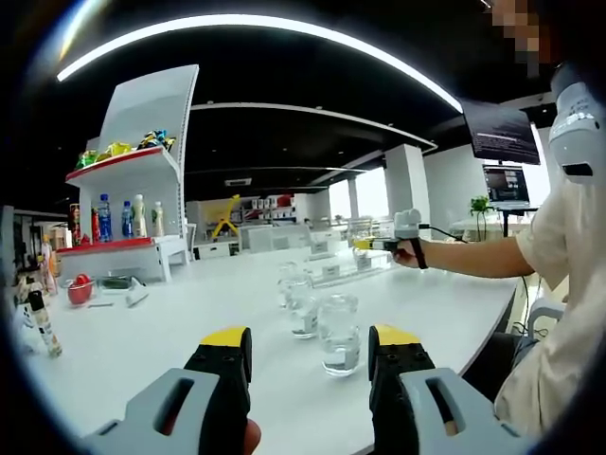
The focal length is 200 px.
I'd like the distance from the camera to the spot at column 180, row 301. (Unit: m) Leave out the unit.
0.418
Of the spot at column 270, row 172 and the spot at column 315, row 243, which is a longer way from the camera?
spot at column 270, row 172
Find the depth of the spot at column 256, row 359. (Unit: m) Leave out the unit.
0.218
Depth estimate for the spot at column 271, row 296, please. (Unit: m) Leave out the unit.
0.463
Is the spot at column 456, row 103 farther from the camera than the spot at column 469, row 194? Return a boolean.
False
